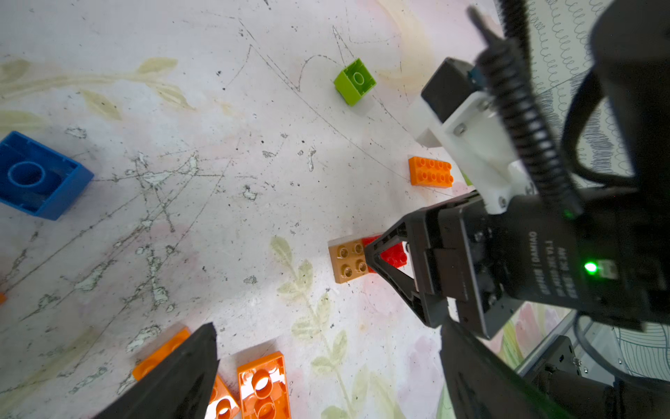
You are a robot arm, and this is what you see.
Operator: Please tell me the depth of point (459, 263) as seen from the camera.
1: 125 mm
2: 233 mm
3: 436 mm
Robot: 1
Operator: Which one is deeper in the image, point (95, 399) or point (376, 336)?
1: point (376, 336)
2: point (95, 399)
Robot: 1
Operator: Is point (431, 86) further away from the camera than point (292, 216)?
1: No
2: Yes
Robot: 1
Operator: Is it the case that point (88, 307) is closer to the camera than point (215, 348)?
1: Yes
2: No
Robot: 2
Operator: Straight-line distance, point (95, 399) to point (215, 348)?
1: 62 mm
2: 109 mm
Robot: 2
